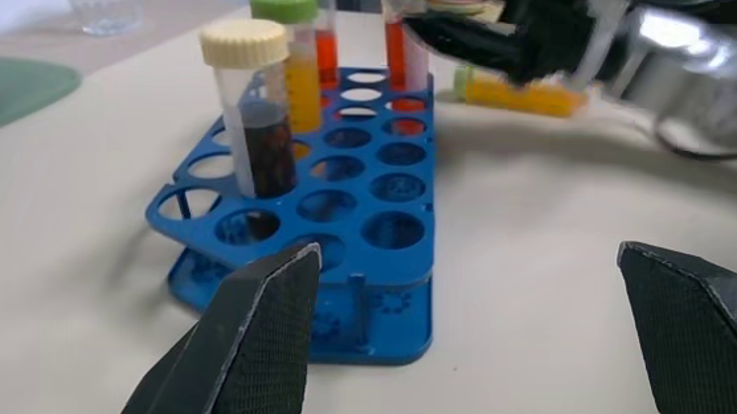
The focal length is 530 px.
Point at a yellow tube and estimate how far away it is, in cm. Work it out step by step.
Location: (478, 87)
Opposite edges: (455, 82), (578, 107)
Apparent size = √((578 - 455)² + (107 - 82)²) = 126 px
Actual size ≈ 11.0 cm
Depth = focal length · actual size / apparent size = 530 · 11.0 / 126 = 46.3 cm
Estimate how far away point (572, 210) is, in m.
0.331
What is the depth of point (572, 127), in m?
0.435
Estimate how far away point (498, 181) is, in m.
0.359
